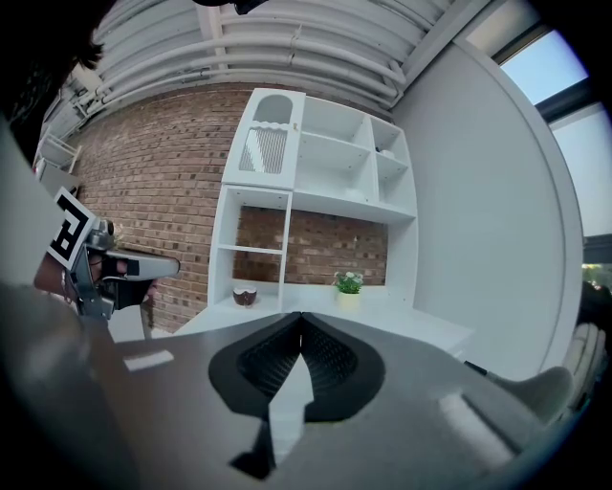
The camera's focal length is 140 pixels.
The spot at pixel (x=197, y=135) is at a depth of 78 centimeters.
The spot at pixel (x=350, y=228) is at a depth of 95 centimeters.
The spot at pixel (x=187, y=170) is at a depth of 76 centimeters.
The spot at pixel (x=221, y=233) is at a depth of 53 centimeters.
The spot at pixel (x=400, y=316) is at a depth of 55 centimeters.
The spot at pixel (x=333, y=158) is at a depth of 77 centimeters.
